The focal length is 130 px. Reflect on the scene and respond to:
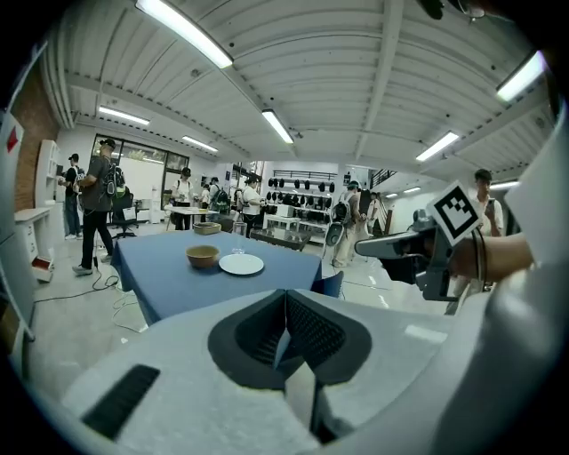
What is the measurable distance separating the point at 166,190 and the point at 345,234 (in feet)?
19.058

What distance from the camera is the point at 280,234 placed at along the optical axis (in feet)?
5.896

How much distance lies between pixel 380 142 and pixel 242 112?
329.2cm

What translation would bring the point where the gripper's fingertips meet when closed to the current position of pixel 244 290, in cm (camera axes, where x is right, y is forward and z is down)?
(-11.2, 20.6, 11.3)

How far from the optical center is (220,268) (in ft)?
1.313

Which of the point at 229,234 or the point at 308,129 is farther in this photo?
the point at 308,129

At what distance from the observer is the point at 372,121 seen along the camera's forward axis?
176.3 cm

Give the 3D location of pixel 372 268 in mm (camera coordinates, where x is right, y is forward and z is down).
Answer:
(1822, 2451, 913)

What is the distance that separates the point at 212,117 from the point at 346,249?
4.155 m

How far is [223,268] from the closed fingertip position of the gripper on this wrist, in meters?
0.348

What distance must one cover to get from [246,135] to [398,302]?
4938mm

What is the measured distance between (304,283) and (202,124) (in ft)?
14.022

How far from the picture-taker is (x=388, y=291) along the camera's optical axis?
1.613m

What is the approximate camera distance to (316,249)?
11.214 feet

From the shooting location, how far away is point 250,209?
277.3cm

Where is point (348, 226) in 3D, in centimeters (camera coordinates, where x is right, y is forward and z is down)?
(118.4, 237.9, 1.8)

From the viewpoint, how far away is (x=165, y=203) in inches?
156.40

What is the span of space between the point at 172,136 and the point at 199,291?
5.437 m

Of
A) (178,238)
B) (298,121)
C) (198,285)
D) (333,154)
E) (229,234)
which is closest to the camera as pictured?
(198,285)

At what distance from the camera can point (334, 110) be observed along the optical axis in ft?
6.442

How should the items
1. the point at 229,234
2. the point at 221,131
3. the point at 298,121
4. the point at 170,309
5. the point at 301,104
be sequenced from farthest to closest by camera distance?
the point at 221,131
the point at 298,121
the point at 301,104
the point at 229,234
the point at 170,309

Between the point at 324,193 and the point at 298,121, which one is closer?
the point at 298,121

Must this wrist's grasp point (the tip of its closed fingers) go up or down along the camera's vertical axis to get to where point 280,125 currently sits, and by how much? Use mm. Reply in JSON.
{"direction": "up", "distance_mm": 1946}

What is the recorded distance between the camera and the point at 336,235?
2281 millimetres

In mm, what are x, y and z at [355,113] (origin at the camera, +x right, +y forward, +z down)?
(1299, 1886, -2070)

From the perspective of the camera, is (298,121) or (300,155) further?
(300,155)

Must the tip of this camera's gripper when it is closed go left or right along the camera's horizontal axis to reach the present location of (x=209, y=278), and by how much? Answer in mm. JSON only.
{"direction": "left", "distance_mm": 219}
